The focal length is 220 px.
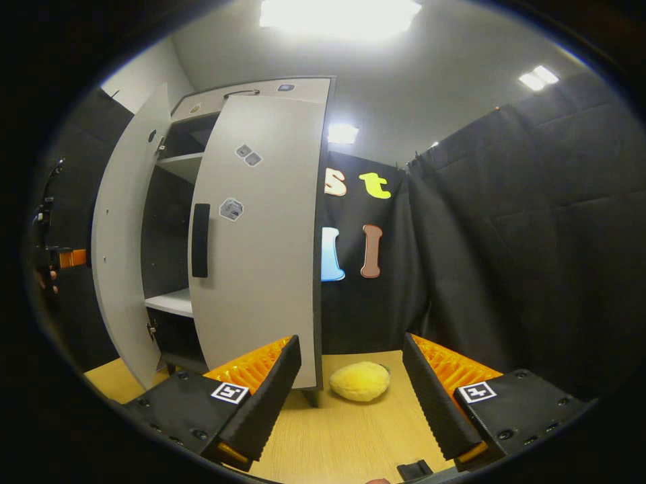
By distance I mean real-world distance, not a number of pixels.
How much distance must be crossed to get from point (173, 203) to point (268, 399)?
1.927 feet

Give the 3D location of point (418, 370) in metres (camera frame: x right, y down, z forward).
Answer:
(0.055, 0.089, 0.098)

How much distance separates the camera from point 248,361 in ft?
0.340

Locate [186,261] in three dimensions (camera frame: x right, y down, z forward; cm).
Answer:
(-37.9, 5.6, 50.0)

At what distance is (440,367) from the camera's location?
0.086 meters

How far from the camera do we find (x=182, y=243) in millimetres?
499

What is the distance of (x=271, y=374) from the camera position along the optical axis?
0.305 feet

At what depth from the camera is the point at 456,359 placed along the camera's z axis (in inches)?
3.48

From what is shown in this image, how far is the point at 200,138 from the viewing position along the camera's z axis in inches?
19.73

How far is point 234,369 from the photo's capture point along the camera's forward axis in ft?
0.303

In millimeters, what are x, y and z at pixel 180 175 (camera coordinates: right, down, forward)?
(-365, -187, 428)

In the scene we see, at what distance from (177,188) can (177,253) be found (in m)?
0.205

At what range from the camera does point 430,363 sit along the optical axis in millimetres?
92

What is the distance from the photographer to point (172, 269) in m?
0.430
